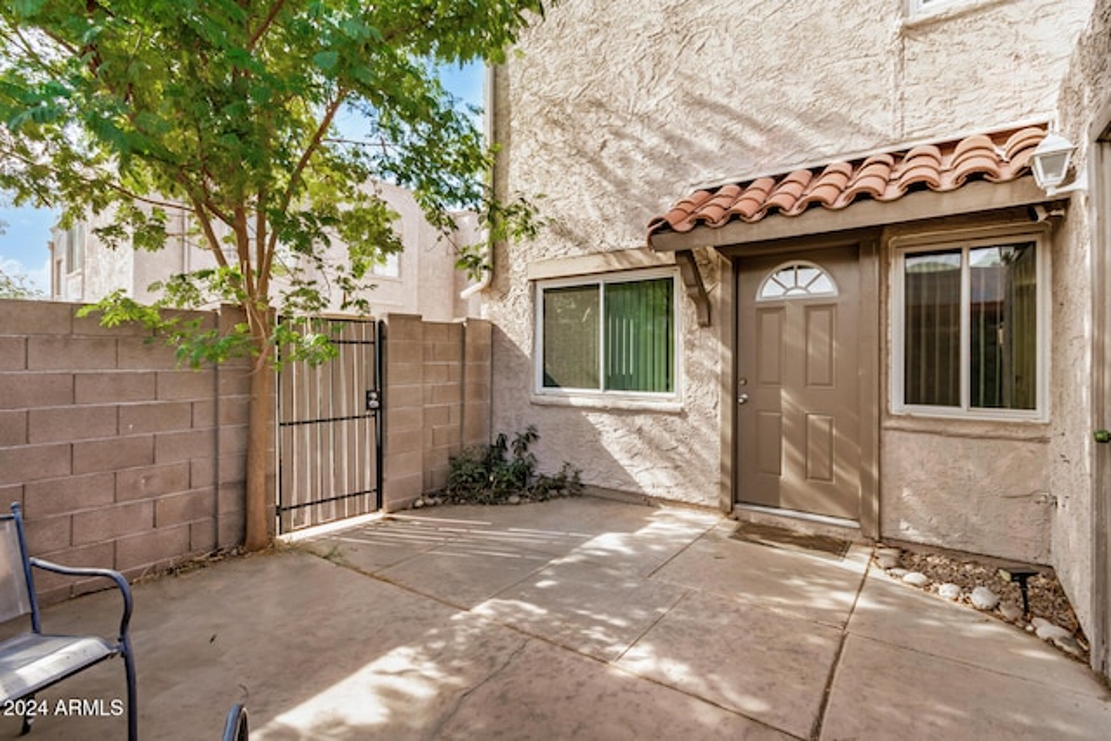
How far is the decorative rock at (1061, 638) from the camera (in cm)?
303.1
